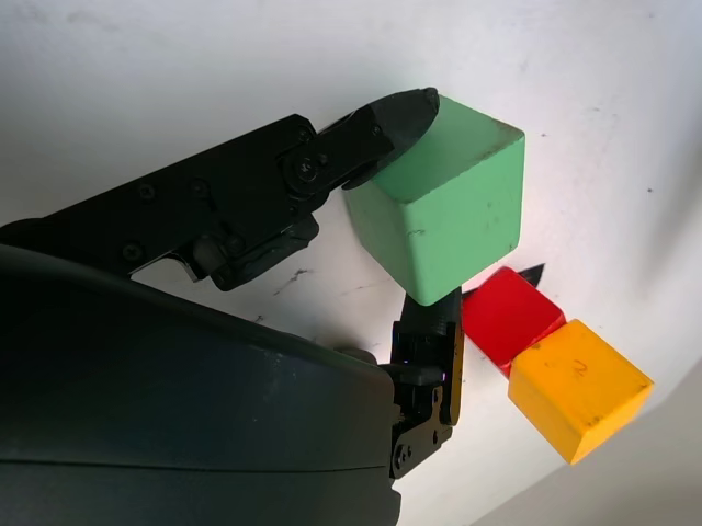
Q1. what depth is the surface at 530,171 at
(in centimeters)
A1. 21.7 centimeters

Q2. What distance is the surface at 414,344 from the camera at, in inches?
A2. 5.6 inches

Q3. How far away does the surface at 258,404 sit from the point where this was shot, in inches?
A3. 2.6 inches

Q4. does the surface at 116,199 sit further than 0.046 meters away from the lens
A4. yes

